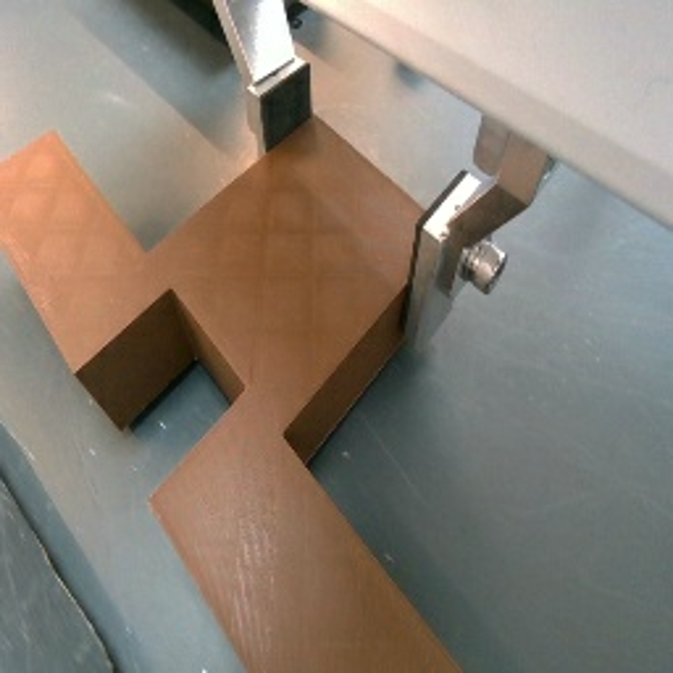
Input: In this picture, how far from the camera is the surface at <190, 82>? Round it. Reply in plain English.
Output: The surface at <190, 82> lies at roughly 21 cm from the camera.
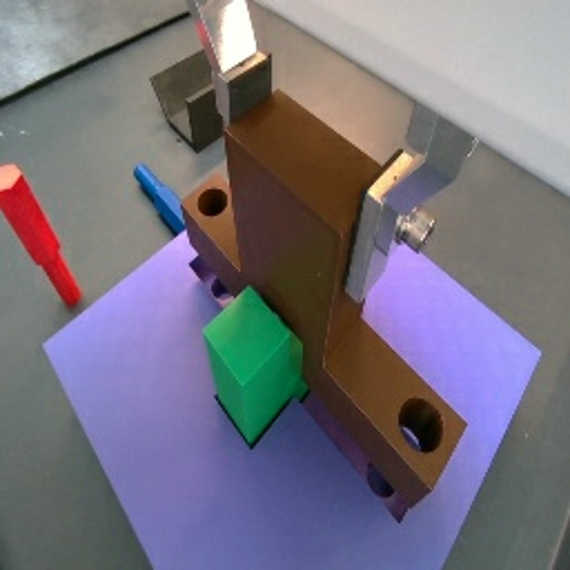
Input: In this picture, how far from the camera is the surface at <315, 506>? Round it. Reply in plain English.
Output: The surface at <315, 506> lies at roughly 18 cm from the camera.
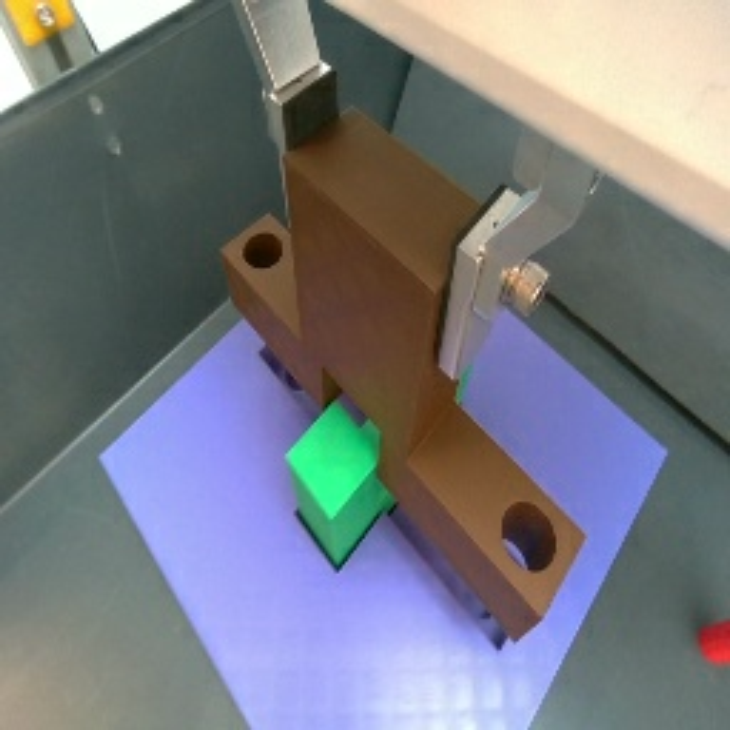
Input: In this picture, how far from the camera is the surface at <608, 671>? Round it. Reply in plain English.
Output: The surface at <608, 671> lies at roughly 25 cm from the camera.
